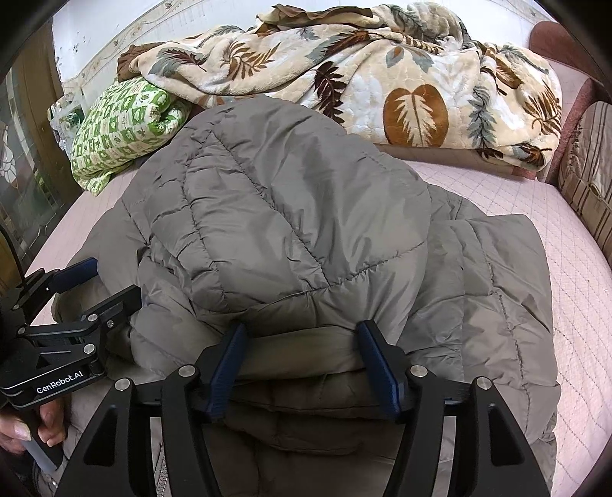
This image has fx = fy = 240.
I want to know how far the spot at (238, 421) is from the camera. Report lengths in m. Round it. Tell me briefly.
The spot at (238, 421) sits about 0.10 m away.
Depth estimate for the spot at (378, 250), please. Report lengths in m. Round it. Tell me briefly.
Roughly 0.11 m from the viewpoint.
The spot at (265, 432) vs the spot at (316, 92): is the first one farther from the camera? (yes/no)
No
